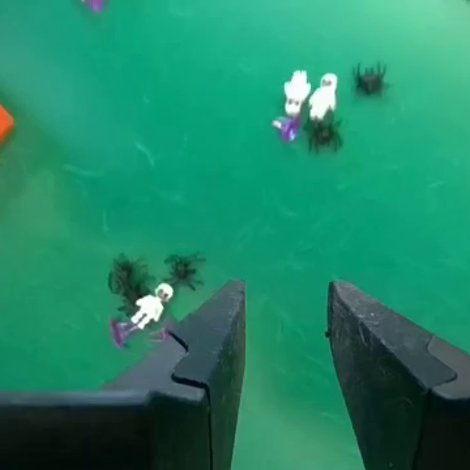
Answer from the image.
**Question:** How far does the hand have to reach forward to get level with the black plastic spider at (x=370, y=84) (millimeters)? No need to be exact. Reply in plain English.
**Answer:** Roughly 252 millimetres.

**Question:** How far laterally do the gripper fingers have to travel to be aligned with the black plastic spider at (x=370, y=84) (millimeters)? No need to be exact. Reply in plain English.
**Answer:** Looks like 79 millimetres right.

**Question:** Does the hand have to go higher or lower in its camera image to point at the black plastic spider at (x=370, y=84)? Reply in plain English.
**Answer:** Up, toward the black plastic spider at (x=370, y=84).

